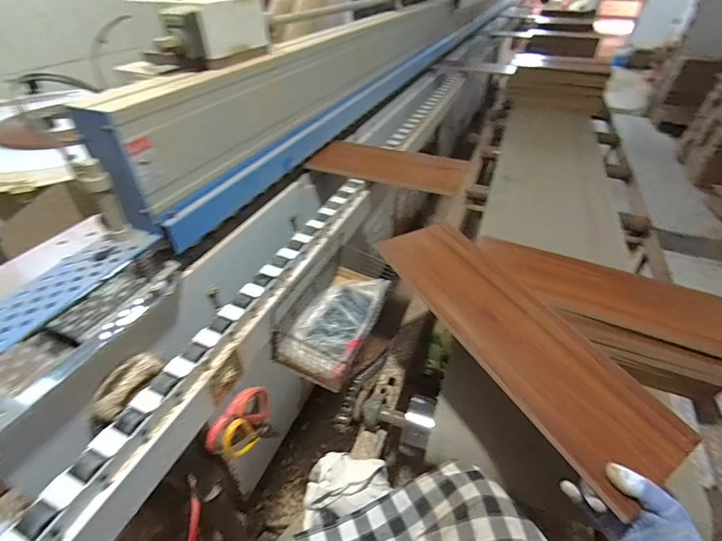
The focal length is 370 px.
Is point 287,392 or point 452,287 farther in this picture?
point 287,392

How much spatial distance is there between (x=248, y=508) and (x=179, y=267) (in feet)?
2.989

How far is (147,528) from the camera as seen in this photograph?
3.586 feet

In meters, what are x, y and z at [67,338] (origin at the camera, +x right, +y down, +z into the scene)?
(-0.384, 0.089, 0.487)

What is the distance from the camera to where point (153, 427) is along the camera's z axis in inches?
16.36

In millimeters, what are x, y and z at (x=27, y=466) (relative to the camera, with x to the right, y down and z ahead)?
(-384, 226, 429)

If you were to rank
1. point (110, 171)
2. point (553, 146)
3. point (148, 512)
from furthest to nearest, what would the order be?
point (553, 146), point (148, 512), point (110, 171)

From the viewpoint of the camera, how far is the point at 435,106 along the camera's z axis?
1344mm

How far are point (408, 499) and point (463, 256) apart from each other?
1.314ft

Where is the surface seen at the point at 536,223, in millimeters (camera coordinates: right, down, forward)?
(546, -145, 1157)

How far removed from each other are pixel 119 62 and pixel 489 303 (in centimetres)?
78.5

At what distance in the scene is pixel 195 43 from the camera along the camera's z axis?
1.858ft

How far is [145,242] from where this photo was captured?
0.543 meters

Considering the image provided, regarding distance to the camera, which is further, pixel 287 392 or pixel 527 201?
pixel 527 201

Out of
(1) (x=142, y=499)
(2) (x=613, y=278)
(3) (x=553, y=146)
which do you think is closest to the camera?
(1) (x=142, y=499)

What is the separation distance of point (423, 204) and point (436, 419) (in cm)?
169.7

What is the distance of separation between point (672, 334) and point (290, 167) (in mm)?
800

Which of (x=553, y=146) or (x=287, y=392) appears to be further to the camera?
(x=553, y=146)

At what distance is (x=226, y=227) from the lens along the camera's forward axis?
685 mm

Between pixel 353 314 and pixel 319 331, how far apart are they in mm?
82

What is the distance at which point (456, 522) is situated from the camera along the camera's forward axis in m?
0.510

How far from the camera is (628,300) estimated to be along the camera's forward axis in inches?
27.94

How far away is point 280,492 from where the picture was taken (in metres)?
1.182
